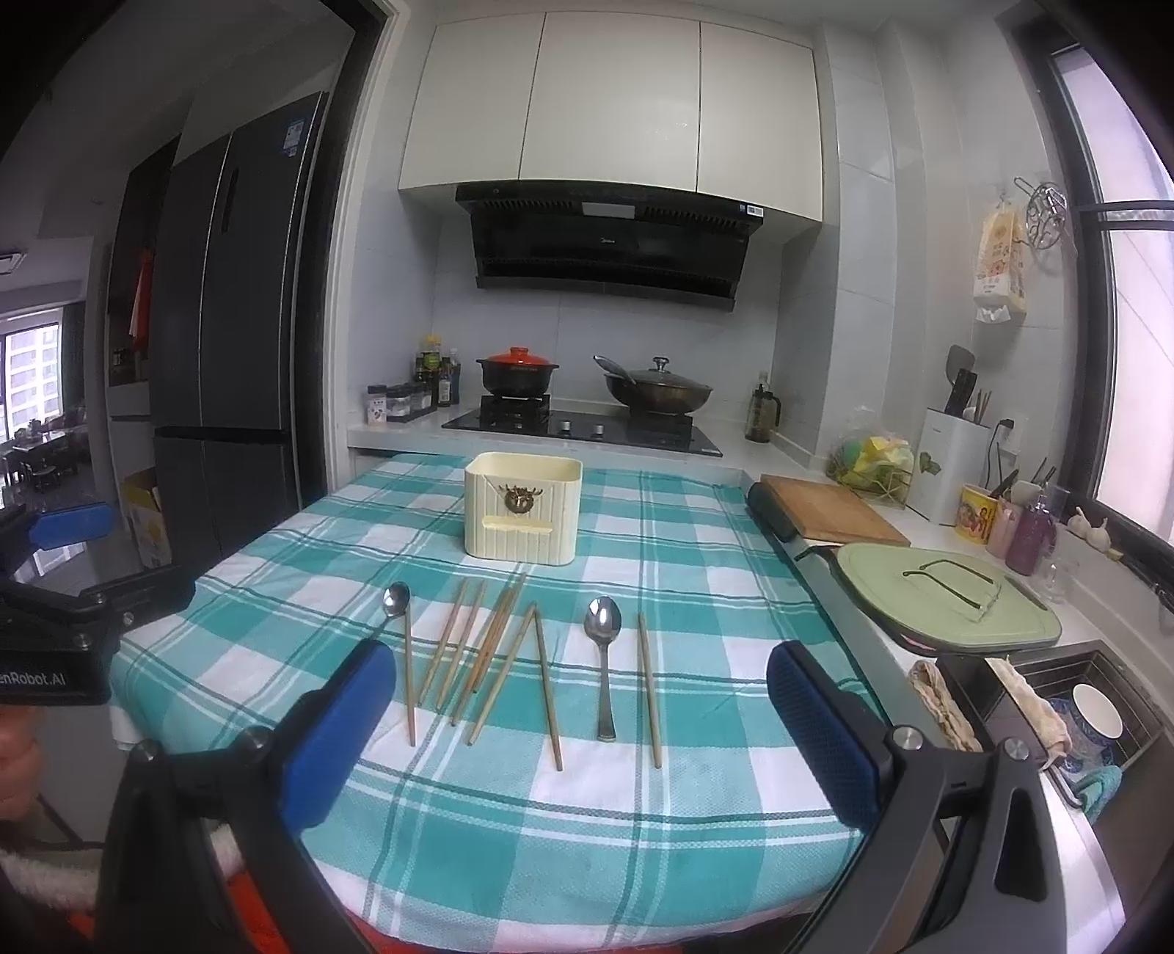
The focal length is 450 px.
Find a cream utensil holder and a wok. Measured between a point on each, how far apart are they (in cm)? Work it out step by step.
Cream utensil holder: pixel (519, 498), depth ≈ 59.0 cm
Wok: pixel (650, 392), depth ≈ 116.0 cm
Offset in the image plane ≈ 39.7 cm
Depth offset = 116.0 − 59.0 = 57.0 cm
Total distance = √(offset in the image plane² + depth offset²) = √(39.7² + 57.0²) = 69.5 cm
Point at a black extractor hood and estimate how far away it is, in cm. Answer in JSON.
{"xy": [540, 233], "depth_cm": 121.5}
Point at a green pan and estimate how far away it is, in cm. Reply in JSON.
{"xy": [955, 617], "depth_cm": 38.9}
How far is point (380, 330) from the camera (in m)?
1.156
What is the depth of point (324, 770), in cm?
6.8
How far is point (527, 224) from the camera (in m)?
1.192
